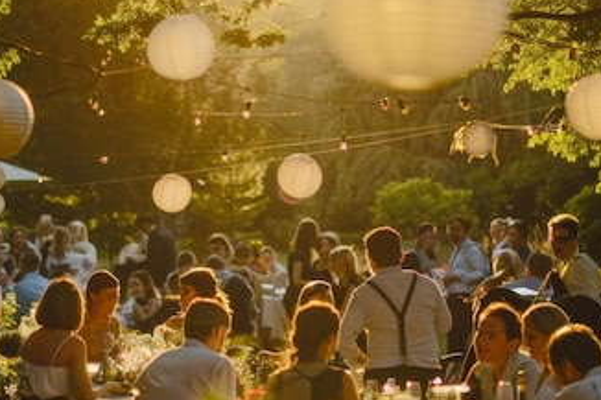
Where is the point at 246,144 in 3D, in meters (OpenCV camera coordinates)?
(-1.31, -1.33, 42.39)

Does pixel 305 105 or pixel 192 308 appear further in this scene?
pixel 305 105

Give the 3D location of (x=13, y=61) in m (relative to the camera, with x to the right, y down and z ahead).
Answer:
(-3.30, -1.59, 20.24)

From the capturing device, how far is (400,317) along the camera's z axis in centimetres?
1017

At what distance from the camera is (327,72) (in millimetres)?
67236

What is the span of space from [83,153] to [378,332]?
3056 cm

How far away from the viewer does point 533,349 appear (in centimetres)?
821

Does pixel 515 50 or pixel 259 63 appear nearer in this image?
pixel 515 50

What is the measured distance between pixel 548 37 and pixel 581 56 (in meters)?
0.43

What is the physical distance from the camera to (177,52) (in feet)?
35.7

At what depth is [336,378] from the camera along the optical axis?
23.8 feet

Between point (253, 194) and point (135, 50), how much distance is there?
23626mm

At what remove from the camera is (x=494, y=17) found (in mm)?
6034

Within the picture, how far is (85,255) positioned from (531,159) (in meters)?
24.5

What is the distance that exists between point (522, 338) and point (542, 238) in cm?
2429

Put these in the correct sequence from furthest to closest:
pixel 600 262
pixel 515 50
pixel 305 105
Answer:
pixel 305 105
pixel 600 262
pixel 515 50

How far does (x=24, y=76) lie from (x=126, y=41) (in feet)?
65.7

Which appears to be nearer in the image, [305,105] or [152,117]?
[152,117]

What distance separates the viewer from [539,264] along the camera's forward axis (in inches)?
493

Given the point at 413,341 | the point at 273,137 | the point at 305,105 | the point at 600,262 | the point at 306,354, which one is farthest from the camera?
the point at 305,105

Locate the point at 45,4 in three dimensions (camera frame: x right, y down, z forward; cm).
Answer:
(-559, -428, 3851)

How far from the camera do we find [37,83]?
128ft

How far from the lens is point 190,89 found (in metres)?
42.3
